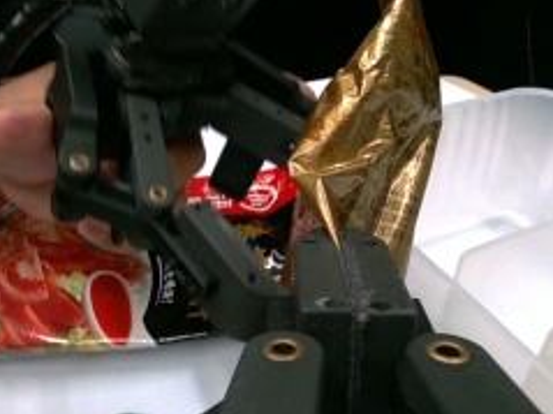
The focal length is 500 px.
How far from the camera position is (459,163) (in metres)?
0.32

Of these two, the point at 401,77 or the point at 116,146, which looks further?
the point at 116,146

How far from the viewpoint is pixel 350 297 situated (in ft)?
0.26

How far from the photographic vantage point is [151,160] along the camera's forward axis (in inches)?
6.13

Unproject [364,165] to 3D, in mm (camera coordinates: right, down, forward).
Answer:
(21, -10, 117)

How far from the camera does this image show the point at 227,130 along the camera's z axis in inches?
7.99

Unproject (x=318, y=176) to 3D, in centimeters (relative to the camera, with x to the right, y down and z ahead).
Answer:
(0.9, -0.6, 11.1)

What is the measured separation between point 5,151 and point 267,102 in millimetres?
99

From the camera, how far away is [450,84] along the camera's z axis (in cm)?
58.3

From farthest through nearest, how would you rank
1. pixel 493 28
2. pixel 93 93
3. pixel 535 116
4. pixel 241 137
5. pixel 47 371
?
pixel 493 28, pixel 535 116, pixel 47 371, pixel 241 137, pixel 93 93

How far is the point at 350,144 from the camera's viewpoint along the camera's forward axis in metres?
0.11

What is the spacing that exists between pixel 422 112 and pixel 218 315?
0.08m

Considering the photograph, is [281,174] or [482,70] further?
[482,70]

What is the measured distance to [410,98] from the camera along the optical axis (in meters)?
0.12

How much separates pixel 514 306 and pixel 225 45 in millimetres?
208

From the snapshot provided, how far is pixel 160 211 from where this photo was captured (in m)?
0.15

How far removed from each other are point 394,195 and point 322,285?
0.173 feet

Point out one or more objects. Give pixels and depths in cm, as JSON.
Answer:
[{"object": "foil", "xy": [371, 128], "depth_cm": 11.5}]
